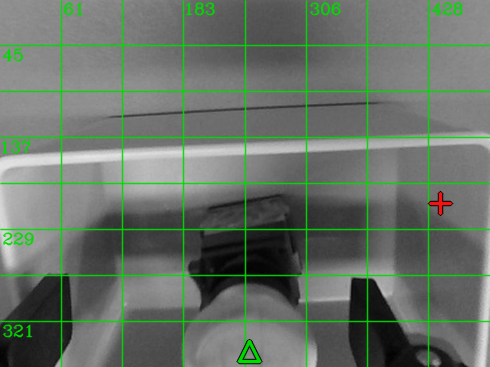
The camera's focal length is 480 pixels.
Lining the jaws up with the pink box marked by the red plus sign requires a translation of 8.1cm to the right and 2.8cm up.
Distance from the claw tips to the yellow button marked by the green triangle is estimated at 3.4cm.
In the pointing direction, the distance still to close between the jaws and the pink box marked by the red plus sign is 0.9cm.
